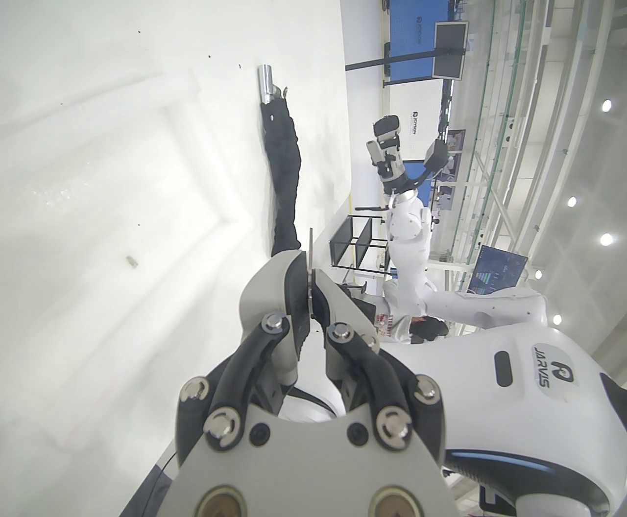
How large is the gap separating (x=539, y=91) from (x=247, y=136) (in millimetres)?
4549

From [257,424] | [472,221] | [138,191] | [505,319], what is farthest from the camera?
[472,221]

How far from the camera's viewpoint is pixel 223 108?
10.79 inches

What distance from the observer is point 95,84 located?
0.527 ft

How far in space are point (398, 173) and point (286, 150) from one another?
0.920ft

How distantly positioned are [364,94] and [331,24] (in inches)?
114.76

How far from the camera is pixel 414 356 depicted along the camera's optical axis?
0.472m

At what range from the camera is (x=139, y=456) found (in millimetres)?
230

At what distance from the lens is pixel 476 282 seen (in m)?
2.807

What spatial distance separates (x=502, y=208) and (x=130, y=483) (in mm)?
5002

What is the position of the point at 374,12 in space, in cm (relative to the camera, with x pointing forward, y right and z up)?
(261.2, 80.7, 307.5)

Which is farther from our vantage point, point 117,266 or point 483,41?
point 483,41

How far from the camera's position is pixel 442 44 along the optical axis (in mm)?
1568

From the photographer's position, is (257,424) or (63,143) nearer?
(257,424)

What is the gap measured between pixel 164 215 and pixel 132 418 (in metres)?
0.204

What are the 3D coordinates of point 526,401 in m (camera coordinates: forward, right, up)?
(0.312, 0.316, -0.195)

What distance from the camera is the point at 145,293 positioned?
0.205 m

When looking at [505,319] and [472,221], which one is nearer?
[505,319]

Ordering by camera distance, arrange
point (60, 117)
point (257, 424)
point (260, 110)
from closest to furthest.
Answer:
point (257, 424)
point (60, 117)
point (260, 110)

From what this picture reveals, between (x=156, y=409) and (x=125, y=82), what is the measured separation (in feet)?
1.030

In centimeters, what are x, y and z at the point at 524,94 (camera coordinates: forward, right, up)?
(292.2, 299.5, 237.2)

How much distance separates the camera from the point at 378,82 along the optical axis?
3053 mm

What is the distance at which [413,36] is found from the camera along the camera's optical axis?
2569mm
